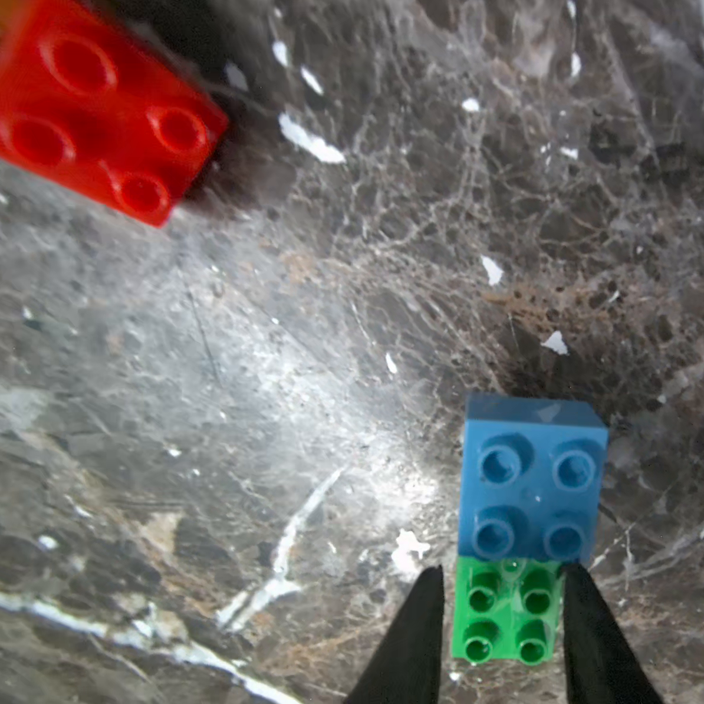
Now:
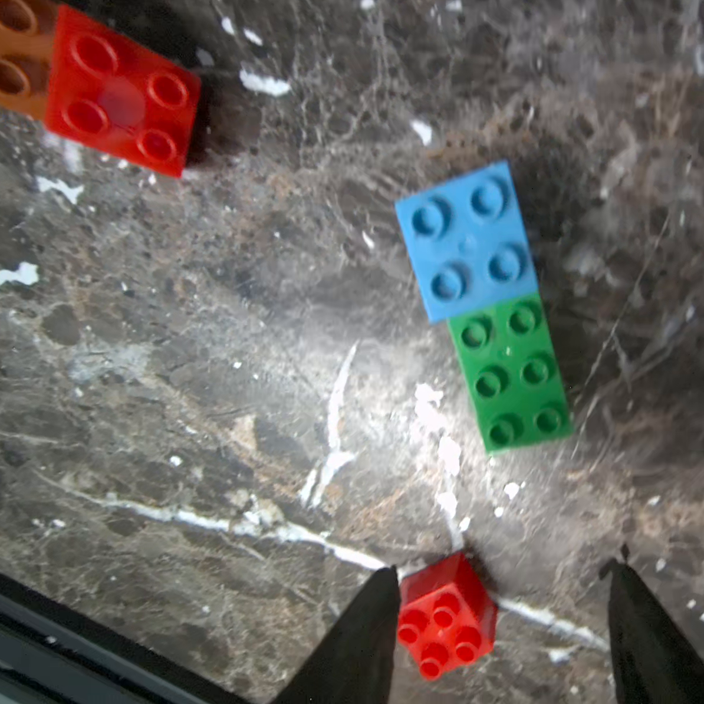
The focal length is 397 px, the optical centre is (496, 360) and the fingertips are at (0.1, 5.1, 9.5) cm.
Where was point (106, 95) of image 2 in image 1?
[82, 119]
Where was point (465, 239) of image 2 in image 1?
[531, 488]
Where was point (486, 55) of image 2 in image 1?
[587, 219]
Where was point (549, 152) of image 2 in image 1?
[621, 340]
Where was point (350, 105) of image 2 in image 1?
[414, 210]
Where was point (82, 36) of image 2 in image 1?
[69, 40]
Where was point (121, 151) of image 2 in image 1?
[84, 189]
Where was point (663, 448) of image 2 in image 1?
[639, 648]
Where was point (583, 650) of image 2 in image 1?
out of view
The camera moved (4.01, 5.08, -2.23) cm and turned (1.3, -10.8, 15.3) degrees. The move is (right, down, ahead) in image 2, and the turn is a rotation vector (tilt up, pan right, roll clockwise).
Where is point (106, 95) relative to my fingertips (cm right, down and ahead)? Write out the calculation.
Match in image 1: (82, 119)
Lens distortion: small
With the camera's turn undone = (82, 119) rotated by (-1.3, 10.8, -15.3) degrees = (179, 257)
Parallax in y = 257 - 95 = 162 px
Pixels from centre = 257 - 360 = -103 px
Depth = (focal length * move down - pixels from centre * move ahead) / parallax = (397 * 5.08 - (-103) * (-2.23)) / 162 = (2016.76 - 229.69) / 162 = 1787.07 / 162 = 11.0 cm
Right of the camera ~ -10.8 cm
Down from the camera ~ -6.9 cm
From the fingertips = (right, down, depth) - fingertips = (-10.8, -6.9, 11.0) - (0.1, 5.1, 9.5) = (-10.9, -12.0, 1.5) cm
Between the fingers? no
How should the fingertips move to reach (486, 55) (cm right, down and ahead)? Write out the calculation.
Match in image 1: (587, 219)
Lens distortion: small
With the camera's turn undone = (587, 219) rotated by (-1.3, 10.8, -15.3) degrees = (626, 192)
Parallax in x = 626 - 486 = 140 px
Pixels from centre = 626 - 496 = 130 px
Depth = (focal length * move right - pixels from centre * move ahead) / parallax = (397 * 4.01 - 130 * (-2.23)) / 140 = (1591.97 - (-289.9)) / 140 = 1881.87 / 140 = 13.4 cm
Right of the camera ~ -0.3 cm
Down from the camera ~ -9.6 cm
From the fingertips = (right, down, depth) - fingertips = (-0.3, -9.6, 13.4) - (0.1, 5.1, 9.5) = (-0.4, -14.7, 3.9) cm
Between the fingers? no
